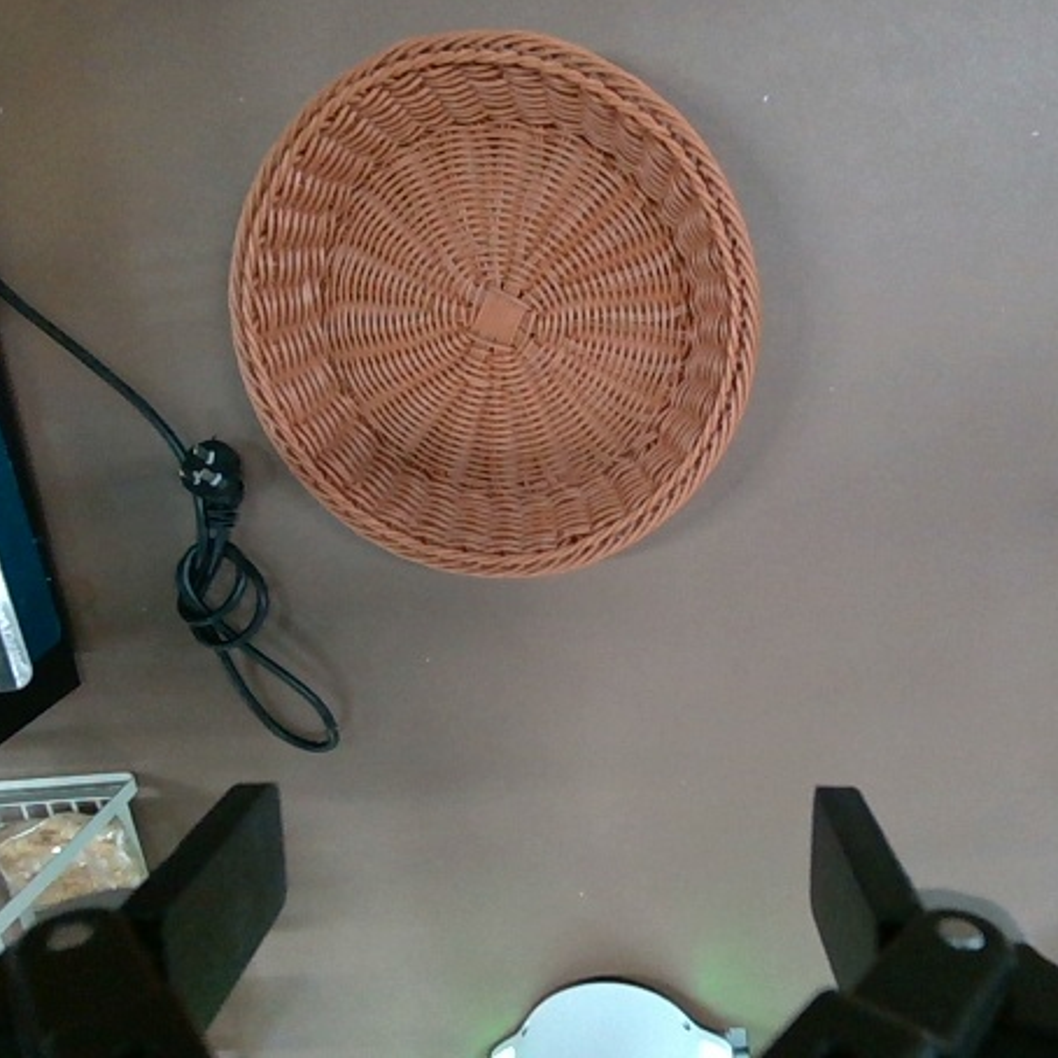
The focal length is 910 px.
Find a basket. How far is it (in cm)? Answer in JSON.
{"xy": [499, 294], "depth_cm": 52.8}
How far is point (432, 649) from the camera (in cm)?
61.3
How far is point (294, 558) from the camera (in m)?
0.599
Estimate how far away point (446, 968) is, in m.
0.692
